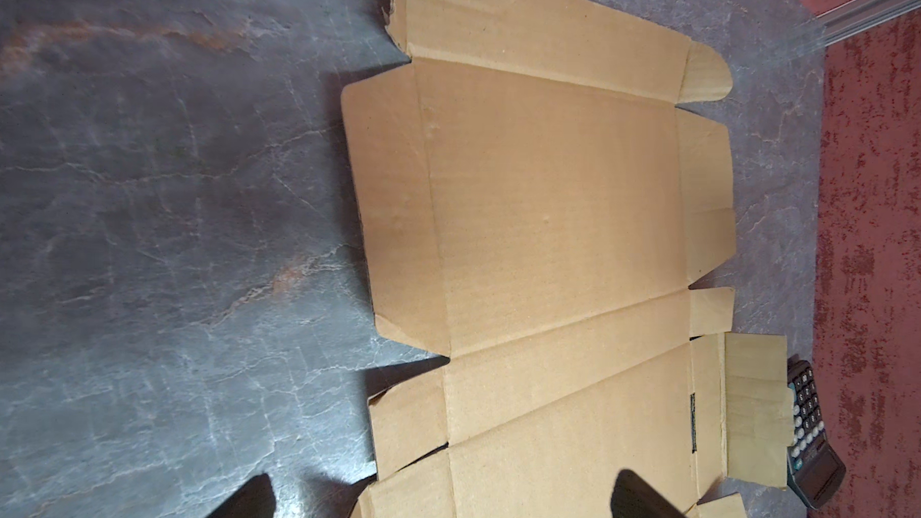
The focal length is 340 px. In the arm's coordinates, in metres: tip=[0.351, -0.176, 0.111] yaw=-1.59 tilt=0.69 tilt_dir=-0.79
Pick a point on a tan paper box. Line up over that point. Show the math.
Tan paper box: pixel (543, 190)
Where the gripper would land: (350, 398)
Offset right in the picture: about 0.133 m
Offset up in the picture: about 0.119 m
Picture right, in the arm's axes = (cos(yaw), sin(yaw)) = (cos(-1.59), sin(-1.59)) = (-0.019, -1.000)
Picture up, in the arm's axes = (-sin(yaw), cos(yaw)) = (1.000, -0.019)
Move = offset right * picture right + offset up * picture up = 0.133 * (-0.019, -1.000) + 0.119 * (1.000, -0.019) = (0.116, -0.135) m
Target = tip + move = (0.351, -0.176) + (0.116, -0.135) = (0.467, -0.311) m
Distance to move = sqrt(0.116^2 + (-0.135)^2) = 0.178 m
Lined up before the move (within 0.02 m)? 0.178 >= 0.02, so no
